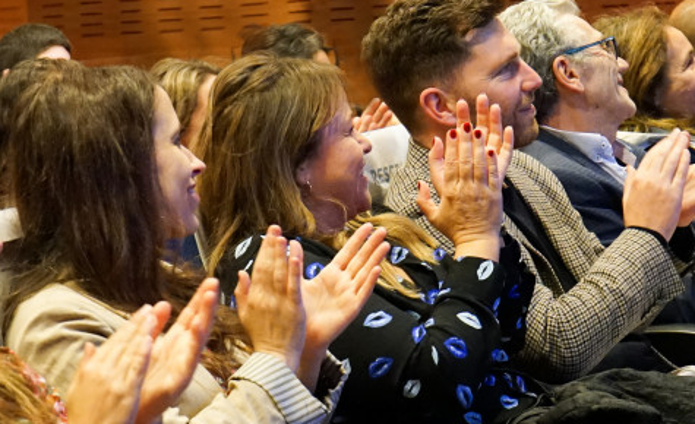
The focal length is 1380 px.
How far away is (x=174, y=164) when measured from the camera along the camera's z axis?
195 centimetres

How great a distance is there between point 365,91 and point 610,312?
3.13 meters

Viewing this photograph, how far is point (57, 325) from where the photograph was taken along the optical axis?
1740 millimetres

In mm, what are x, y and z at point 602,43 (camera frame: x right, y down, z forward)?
(591, -393, 3190)

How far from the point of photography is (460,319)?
2.02m

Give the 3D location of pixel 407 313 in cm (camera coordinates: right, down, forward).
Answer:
(9, 15, 207)

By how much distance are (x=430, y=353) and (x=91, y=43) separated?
391 cm

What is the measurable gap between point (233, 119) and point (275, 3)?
10.9ft

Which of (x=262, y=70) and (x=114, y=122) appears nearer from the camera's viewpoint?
(x=114, y=122)

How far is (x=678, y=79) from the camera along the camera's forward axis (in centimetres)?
380

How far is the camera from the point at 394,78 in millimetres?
2737

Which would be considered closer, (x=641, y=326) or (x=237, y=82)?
(x=237, y=82)

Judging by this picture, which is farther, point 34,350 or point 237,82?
point 237,82

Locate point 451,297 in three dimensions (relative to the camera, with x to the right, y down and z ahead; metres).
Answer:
(0.16, 0.13, 2.07)

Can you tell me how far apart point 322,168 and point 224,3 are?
3358 millimetres

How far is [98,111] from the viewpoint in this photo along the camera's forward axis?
1.88 meters

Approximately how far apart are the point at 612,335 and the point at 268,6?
11.1ft

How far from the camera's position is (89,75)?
192 cm

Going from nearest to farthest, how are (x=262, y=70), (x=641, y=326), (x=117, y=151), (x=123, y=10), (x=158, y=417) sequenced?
(x=158, y=417) < (x=117, y=151) < (x=262, y=70) < (x=641, y=326) < (x=123, y=10)

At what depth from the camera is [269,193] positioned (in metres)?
2.19

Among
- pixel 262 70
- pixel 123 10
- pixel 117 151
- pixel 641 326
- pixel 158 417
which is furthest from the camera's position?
pixel 123 10

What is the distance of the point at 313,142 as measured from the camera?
224cm

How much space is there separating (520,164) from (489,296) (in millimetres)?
696
